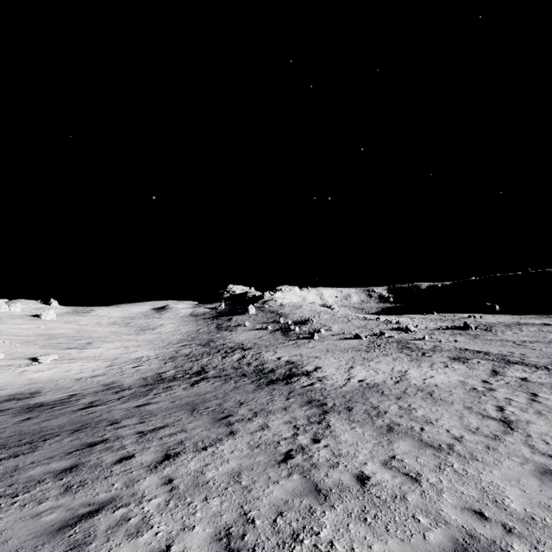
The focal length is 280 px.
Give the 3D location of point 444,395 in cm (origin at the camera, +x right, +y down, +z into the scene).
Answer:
(809, 573, 1325)

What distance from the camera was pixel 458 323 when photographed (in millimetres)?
64312

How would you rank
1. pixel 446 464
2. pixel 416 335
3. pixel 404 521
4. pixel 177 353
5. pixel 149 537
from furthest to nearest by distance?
1. pixel 416 335
2. pixel 177 353
3. pixel 446 464
4. pixel 404 521
5. pixel 149 537

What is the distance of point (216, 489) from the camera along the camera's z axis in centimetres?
550

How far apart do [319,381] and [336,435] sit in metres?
9.10

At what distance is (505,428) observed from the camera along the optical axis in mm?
8930

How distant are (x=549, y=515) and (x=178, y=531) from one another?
617cm

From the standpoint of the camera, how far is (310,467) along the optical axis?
6422 millimetres

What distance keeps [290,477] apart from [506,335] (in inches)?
1948

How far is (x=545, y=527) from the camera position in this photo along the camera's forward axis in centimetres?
438

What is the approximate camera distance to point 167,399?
1458 cm

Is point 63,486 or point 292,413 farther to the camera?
point 292,413

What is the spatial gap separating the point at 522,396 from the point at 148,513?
16026 millimetres

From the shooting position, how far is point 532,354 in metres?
25.2

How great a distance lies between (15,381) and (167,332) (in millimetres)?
45781

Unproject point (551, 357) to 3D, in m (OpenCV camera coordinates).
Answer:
(23.57, 6.97, 23.61)

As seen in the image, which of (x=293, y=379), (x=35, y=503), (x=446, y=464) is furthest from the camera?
(x=293, y=379)

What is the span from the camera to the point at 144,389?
18.6 m

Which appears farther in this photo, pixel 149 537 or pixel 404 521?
pixel 404 521

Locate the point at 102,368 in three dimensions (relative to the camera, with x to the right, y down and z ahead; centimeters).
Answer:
(-1805, 963, 2867)

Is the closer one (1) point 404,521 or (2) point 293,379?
(1) point 404,521

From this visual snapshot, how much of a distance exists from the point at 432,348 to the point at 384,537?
31.8 m

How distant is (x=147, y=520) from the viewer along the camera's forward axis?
4551mm
